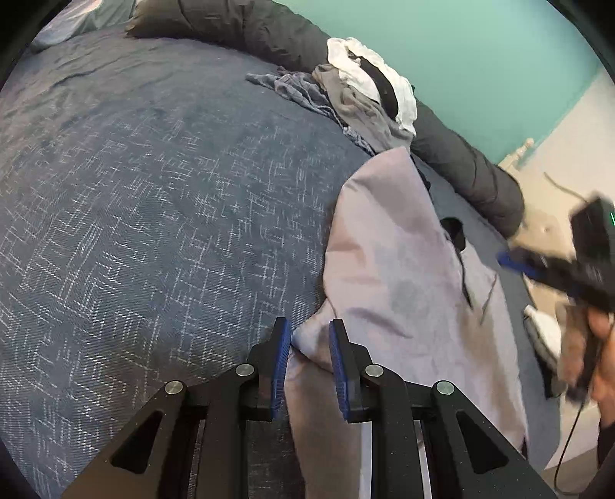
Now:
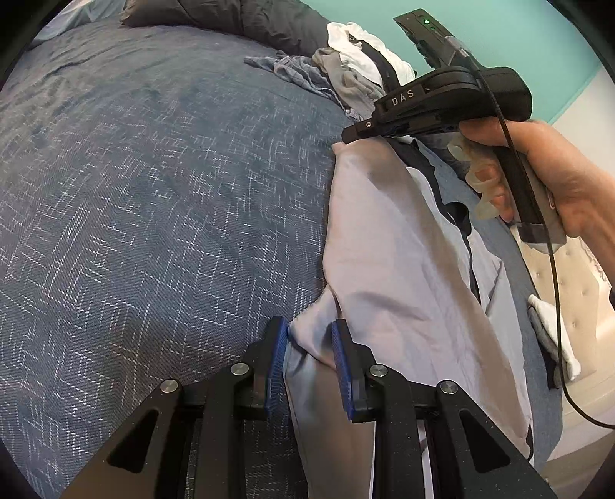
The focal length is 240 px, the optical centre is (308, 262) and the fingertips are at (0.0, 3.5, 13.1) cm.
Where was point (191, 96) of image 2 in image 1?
[195, 116]
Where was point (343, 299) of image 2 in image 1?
[341, 312]
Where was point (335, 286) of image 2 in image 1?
[334, 300]
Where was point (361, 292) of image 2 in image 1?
[359, 306]
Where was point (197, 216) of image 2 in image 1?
[203, 237]
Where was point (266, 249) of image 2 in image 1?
[266, 267]
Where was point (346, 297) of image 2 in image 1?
[344, 310]
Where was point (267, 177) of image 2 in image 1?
[266, 199]
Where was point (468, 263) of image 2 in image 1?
[460, 278]
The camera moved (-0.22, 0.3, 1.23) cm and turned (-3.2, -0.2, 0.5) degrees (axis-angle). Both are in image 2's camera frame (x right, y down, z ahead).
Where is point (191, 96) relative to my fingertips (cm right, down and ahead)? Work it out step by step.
In image 1: (195, 116)
Lens distortion: too large to triangulate
Estimated depth ≈ 16.6 cm
Right of the camera ≈ -11.1 cm
Down from the camera ≈ -15.8 cm
Offset = (right, down, depth) − fingertips = (-11.1, -15.8, 16.6) − (0.0, 3.5, 13.1) = (-11.1, -19.3, 3.5) cm
Is that point where the fingertips would close? no
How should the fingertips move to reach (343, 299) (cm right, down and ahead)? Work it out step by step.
In image 1: (341, 312)
Lens distortion: small
Without the rotation = (341, 312) rotated by (3.2, 0.2, -0.5) degrees = (342, 298)
Parallax in x = 342 − 343 = -1 px, too small to triangulate
Estimated depth ≈ 13.3 cm
Right of the camera = (x − centre x) × depth / focal length = (343 − 308) × 13.3 / 240 = 1.9 cm
Down from the camera = (y − centre y) × depth / focal length = (299 − 262) × 13.3 / 240 = 2.1 cm
Offset = (right, down, depth) − fingertips = (1.9, 2.1, 13.3) − (0.0, 3.5, 13.1) = (1.9, -1.4, 0.2) cm
Is that point where the fingertips would close? maybe
